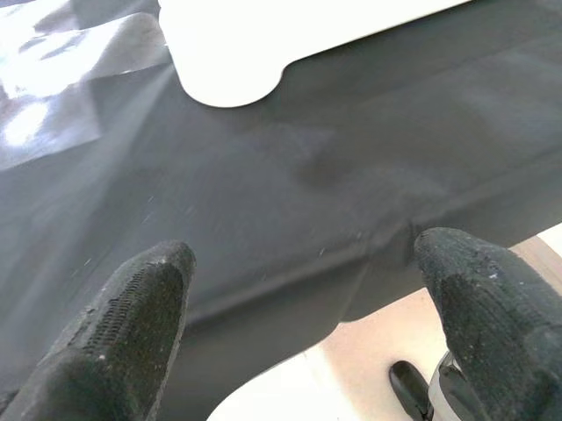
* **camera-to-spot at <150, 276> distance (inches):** 3
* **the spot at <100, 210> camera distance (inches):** 7
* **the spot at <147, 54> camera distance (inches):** 9
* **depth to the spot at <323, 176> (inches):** 7
